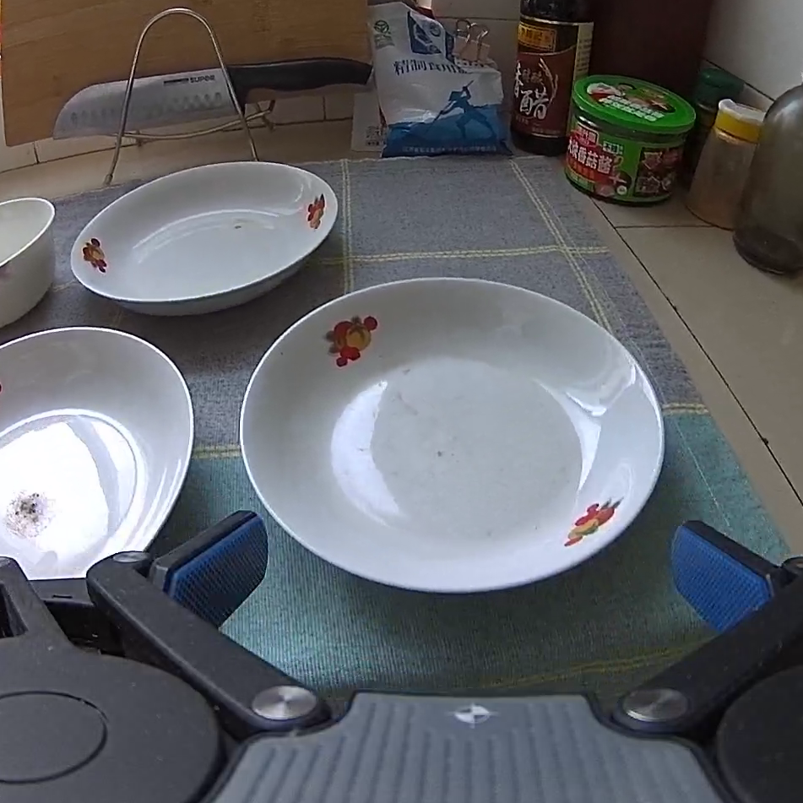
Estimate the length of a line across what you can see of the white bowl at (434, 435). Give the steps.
Real span ~ 17.4 cm
Opposite edges: (241, 435), (662, 435)
Span in pixels = 662 - 241 = 421 px
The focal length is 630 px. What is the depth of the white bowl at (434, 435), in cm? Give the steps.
Depth = focal length * real span / span in pixels = 630 * 17.4 / 421 = 26.0 cm
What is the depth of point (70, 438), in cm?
26.2
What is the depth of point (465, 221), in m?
0.44
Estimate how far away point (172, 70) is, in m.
0.46
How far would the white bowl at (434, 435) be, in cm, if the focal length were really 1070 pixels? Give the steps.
Depth = focal length * real span / span in pixels = 1070 * 17.4 / 421 = 44.2 cm
